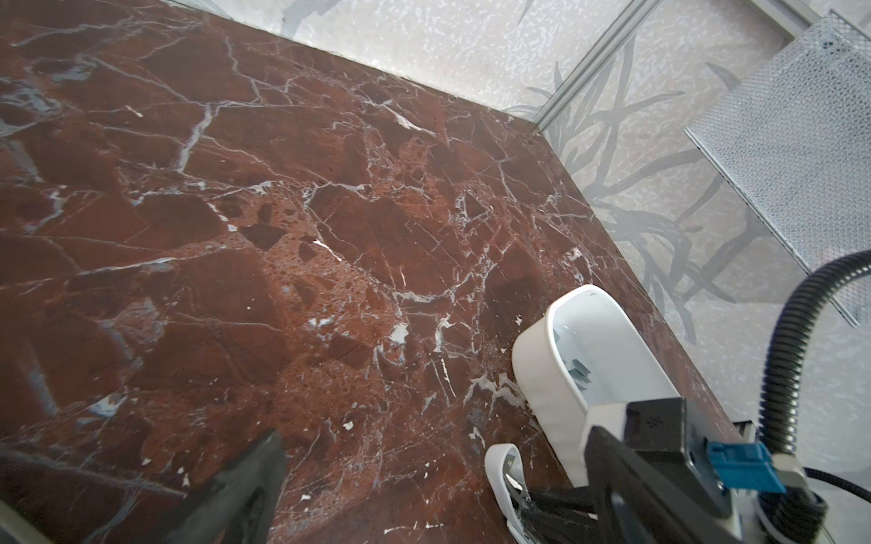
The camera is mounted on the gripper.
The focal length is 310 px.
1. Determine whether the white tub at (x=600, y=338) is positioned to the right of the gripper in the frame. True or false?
true
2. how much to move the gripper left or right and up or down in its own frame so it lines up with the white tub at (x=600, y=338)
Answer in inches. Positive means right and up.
[8.3, -6.0]
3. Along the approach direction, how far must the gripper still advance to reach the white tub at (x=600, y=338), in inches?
9.4
